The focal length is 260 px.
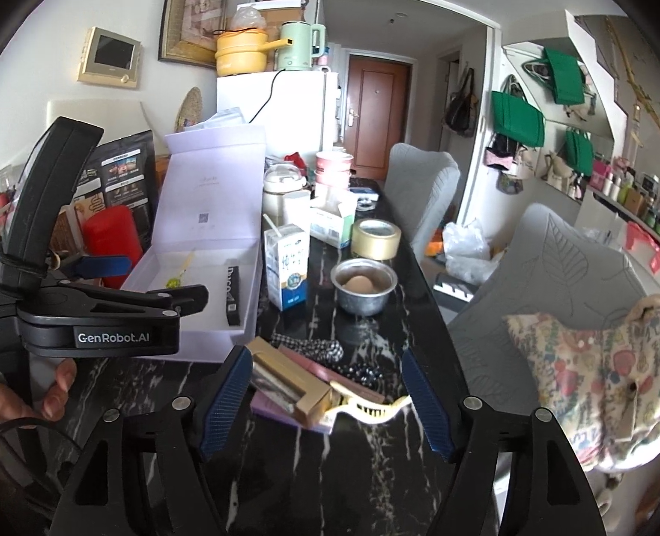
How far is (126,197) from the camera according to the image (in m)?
0.39

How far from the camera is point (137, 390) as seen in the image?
243mm

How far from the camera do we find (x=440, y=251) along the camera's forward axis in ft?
6.27

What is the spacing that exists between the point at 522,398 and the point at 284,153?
3.657 feet

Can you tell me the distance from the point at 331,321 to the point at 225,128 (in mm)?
434

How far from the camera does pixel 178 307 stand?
0.433 feet

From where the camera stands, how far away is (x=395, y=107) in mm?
3265

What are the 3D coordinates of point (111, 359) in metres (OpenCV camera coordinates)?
(-0.319, 0.130, 0.268)

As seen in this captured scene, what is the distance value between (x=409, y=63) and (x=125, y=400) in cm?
419.5

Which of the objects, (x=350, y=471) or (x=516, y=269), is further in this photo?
(x=516, y=269)

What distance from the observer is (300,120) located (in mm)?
957

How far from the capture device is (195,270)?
1.489ft

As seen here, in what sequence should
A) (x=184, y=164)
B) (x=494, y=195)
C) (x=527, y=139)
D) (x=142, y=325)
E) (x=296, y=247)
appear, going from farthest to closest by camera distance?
(x=494, y=195), (x=527, y=139), (x=184, y=164), (x=296, y=247), (x=142, y=325)

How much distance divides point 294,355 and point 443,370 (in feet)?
0.66

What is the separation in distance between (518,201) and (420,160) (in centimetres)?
157.6

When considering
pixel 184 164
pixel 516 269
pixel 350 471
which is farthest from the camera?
pixel 184 164

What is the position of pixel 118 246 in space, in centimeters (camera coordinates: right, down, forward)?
(-34.8, -4.0, 33.3)

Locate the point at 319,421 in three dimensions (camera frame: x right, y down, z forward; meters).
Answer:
(-0.010, 0.156, 0.236)

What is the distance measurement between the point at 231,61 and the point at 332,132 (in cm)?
54.8

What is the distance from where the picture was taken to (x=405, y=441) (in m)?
0.23

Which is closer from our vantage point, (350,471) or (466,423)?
(466,423)

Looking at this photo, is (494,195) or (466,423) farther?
(494,195)

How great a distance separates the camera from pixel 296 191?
49.5 centimetres
